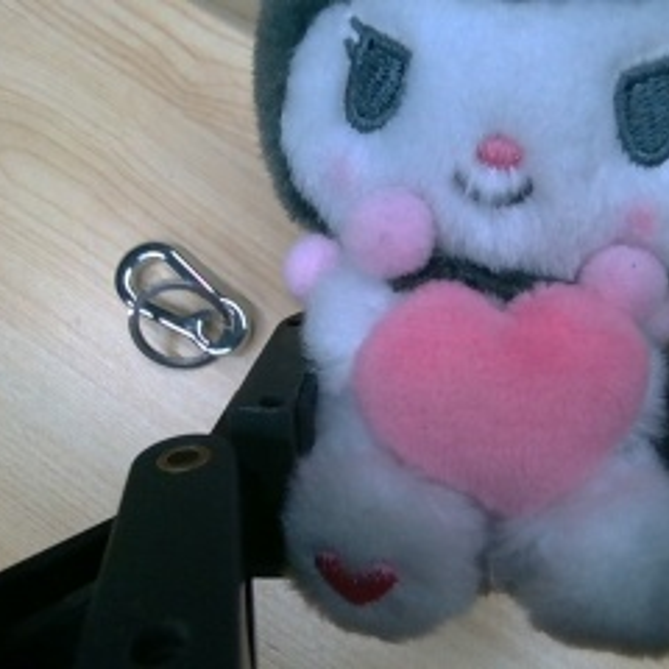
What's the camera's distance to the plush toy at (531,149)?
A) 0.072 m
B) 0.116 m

A) 0.072 m

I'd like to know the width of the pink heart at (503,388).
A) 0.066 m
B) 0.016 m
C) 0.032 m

C) 0.032 m

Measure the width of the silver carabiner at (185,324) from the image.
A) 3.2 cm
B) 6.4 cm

A) 3.2 cm

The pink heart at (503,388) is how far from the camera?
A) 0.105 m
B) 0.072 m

B) 0.072 m

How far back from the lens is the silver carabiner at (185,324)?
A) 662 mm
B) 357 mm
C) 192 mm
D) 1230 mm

C) 192 mm

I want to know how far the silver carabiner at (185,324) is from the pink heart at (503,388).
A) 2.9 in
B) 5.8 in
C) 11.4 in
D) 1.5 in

B) 5.8 in

